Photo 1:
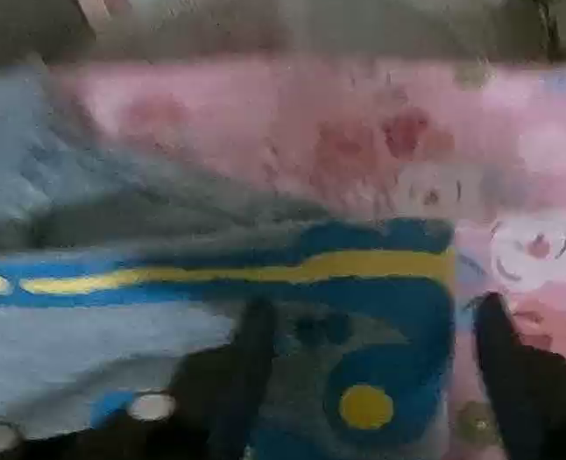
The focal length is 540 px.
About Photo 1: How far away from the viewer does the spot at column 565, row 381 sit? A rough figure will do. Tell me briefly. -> 8 centimeters from the camera.
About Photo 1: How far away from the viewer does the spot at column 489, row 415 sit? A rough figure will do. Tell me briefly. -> Depth: 15 centimeters.
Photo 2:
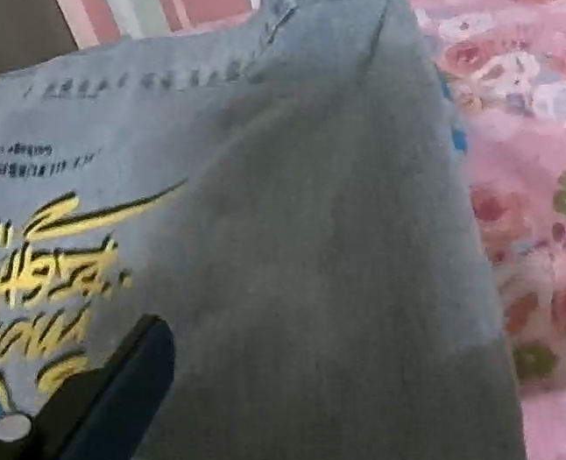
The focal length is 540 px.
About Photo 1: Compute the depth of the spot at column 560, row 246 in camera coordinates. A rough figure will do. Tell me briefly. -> 17 centimeters, roughly.
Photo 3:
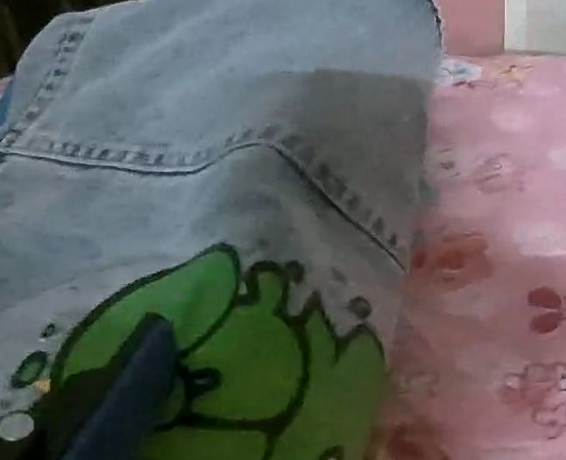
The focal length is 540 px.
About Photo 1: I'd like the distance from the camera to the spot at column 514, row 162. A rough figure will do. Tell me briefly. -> Close to 19 centimeters.
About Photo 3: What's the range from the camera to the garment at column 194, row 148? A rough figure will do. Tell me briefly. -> Looks like 19 centimeters.
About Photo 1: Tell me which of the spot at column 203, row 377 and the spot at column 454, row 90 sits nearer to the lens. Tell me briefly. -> The spot at column 203, row 377, I think.
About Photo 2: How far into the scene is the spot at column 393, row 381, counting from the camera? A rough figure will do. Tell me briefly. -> Somewhere near 13 centimeters.
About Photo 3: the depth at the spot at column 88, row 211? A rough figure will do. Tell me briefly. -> Looks like 19 centimeters.
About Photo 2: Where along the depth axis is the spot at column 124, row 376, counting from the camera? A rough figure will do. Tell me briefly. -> Around 9 centimeters.
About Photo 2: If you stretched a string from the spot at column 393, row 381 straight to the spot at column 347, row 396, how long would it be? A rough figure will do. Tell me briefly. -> 1 centimeter
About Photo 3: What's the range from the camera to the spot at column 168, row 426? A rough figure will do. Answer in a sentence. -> It's about 11 centimeters away.
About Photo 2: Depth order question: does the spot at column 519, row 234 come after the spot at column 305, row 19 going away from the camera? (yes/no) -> No.
